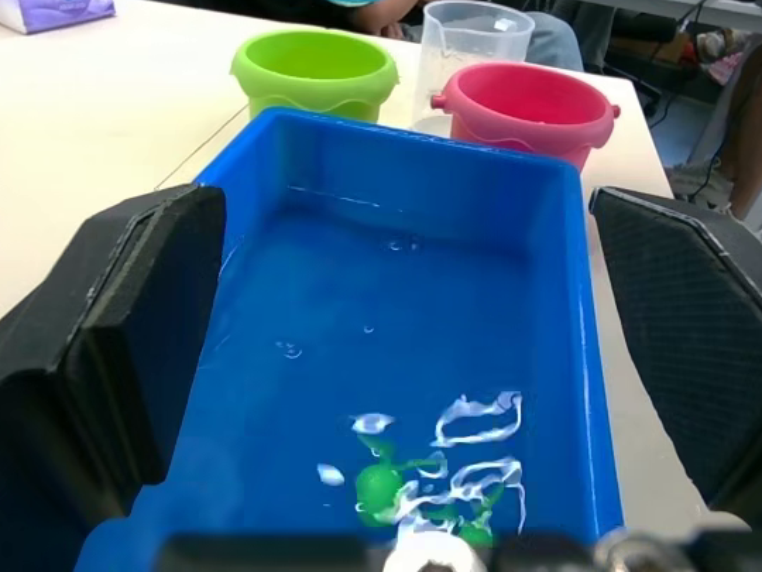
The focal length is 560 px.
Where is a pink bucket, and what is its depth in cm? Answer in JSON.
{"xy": [518, 106], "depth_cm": 43.4}
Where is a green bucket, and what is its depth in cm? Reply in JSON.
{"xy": [309, 85], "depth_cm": 34.4}
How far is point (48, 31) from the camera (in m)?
0.652
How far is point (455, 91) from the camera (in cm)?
36.5
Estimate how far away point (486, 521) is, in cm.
20.2
